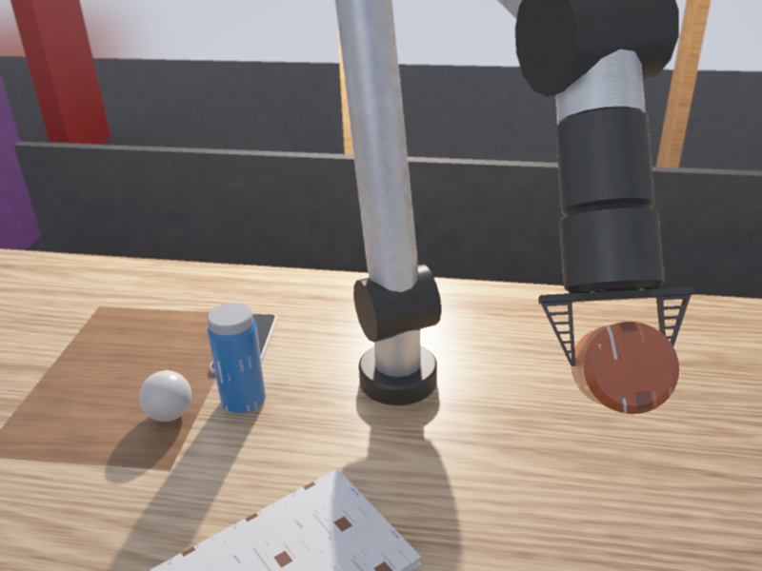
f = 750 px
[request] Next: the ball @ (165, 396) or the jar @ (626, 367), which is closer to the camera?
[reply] the jar
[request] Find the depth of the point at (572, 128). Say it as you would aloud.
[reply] fifty-five centimetres
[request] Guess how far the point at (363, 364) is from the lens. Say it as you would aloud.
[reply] one hundred four centimetres
